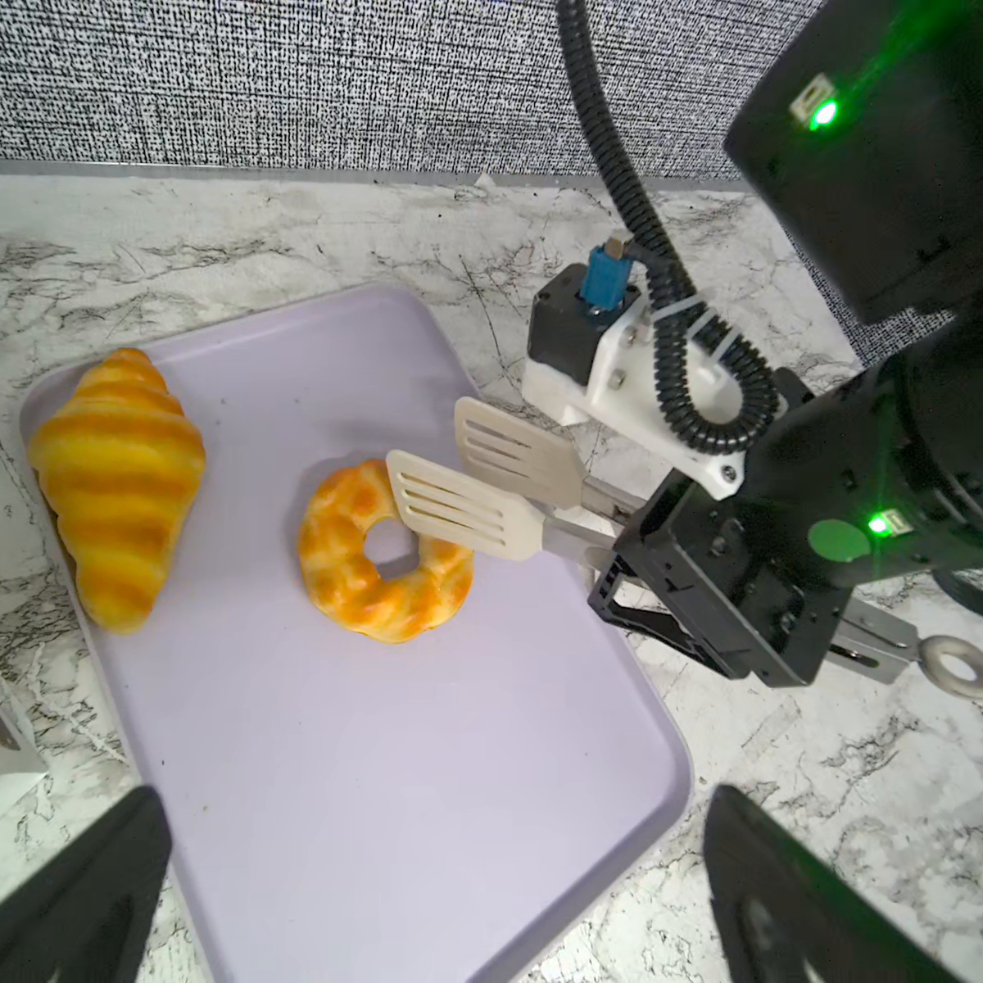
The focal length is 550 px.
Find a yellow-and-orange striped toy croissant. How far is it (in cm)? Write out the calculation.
Location: (120, 448)
Opposite edges: (88, 371), (164, 584)
Span in pixels = sqrt((164 - 88)^2 + (584 - 371)^2) = 226 px
True span ≈ 11.6 cm
Depth = focal length * true span / span in pixels = 550 * 11.6 / 226 = 28.2 cm
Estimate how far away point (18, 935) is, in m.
0.060
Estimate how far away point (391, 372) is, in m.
0.385
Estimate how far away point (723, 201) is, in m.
0.578
